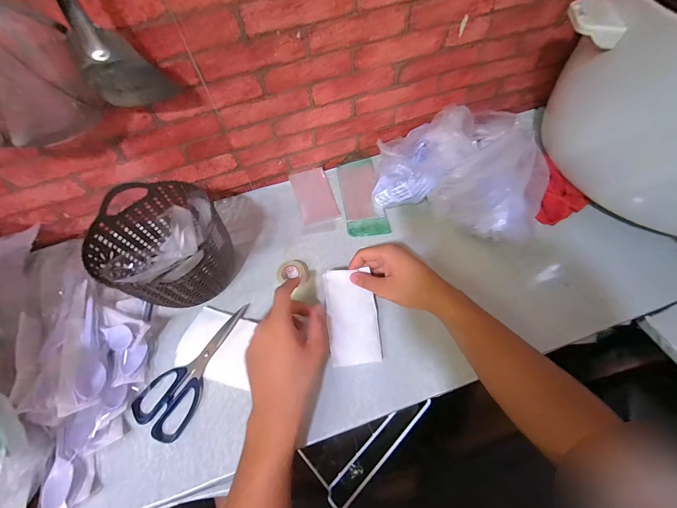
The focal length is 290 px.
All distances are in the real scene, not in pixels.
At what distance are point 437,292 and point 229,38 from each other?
0.398 meters

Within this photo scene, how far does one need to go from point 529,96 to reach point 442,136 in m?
0.285

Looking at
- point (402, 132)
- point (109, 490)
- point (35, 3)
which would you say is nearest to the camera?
point (35, 3)

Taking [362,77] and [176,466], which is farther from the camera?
[362,77]

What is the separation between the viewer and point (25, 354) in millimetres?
366

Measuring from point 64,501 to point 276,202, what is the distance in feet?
1.492

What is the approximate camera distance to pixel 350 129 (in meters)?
0.519

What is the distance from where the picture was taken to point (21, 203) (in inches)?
16.42

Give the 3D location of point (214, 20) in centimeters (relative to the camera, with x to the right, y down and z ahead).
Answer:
(-14.2, -26.5, 32.5)

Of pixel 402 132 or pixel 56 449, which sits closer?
pixel 56 449

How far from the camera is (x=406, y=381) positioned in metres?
0.373

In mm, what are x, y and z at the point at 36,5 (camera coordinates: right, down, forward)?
(-283, -233, 268)

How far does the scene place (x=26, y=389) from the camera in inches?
13.37

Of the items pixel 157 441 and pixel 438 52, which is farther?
pixel 438 52

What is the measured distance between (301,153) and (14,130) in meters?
0.356

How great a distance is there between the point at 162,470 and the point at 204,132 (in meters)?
0.444

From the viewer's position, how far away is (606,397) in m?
0.698

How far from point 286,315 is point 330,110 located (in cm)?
34.6

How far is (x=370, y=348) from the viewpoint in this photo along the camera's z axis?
15.02 inches

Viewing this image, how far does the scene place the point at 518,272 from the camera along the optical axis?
1.405 ft

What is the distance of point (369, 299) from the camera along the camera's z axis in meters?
0.407

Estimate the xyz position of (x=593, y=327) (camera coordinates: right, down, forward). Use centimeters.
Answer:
(34.5, 10.0, 38.8)

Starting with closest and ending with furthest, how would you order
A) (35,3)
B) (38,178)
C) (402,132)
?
(35,3) < (38,178) < (402,132)
